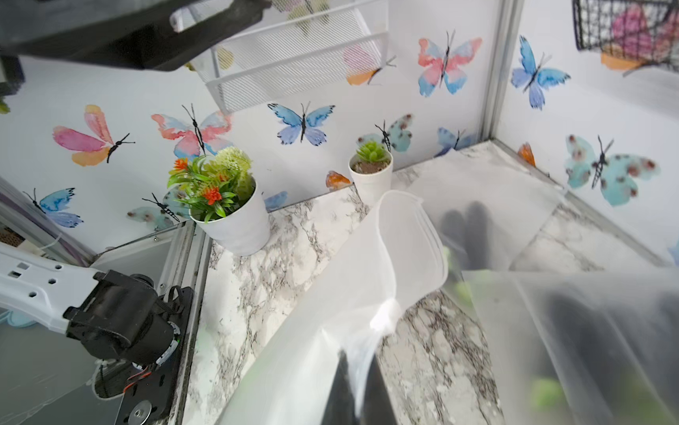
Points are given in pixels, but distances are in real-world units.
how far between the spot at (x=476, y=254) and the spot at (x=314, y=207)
about 346 mm
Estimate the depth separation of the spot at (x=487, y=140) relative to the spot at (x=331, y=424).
about 623 mm
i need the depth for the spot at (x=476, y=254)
about 401 mm
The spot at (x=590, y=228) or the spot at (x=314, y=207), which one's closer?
the spot at (x=590, y=228)
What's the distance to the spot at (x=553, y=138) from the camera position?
about 517 mm
